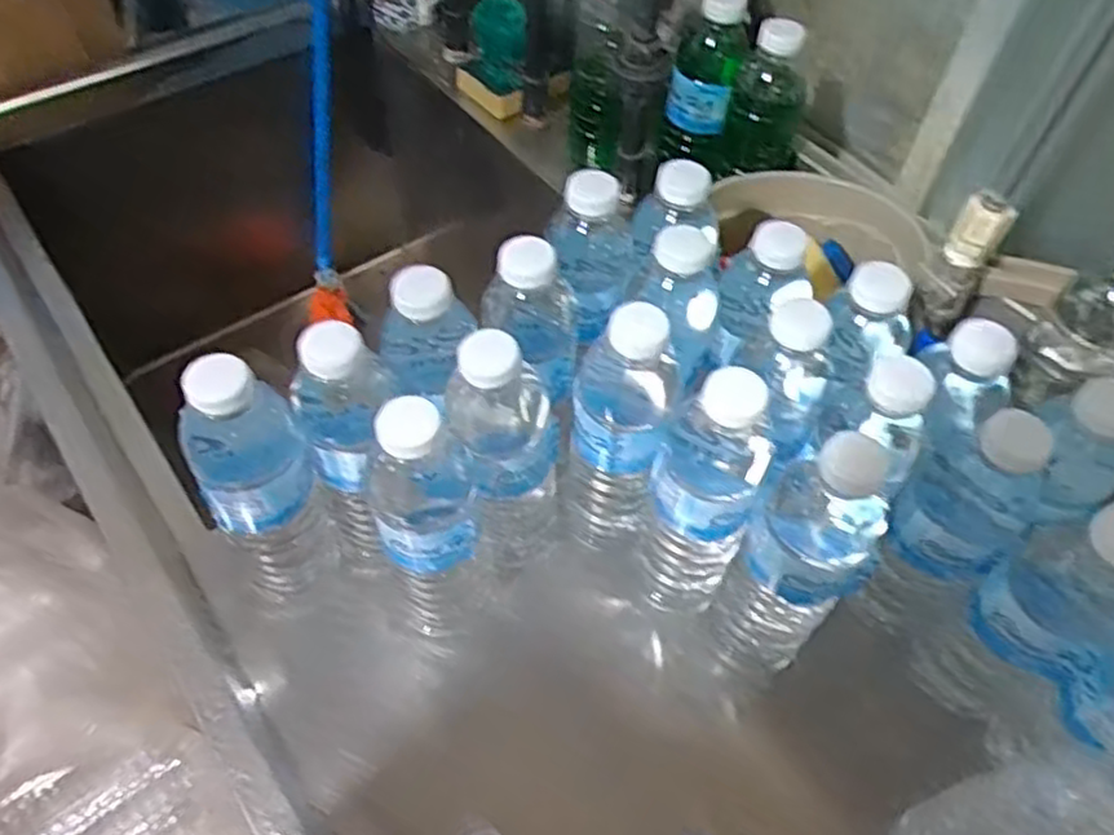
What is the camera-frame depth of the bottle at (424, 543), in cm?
47.5
